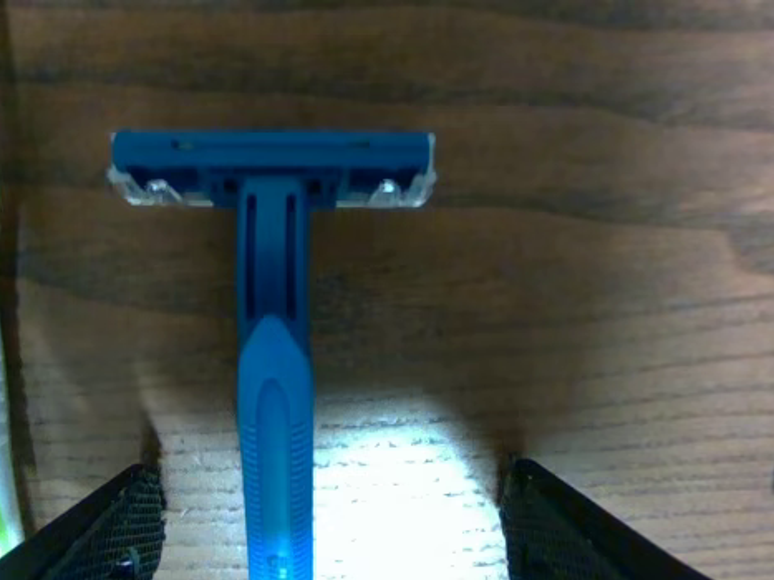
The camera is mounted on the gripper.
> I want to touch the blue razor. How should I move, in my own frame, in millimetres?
Left by 5 mm / up by 56 mm / back by 3 mm
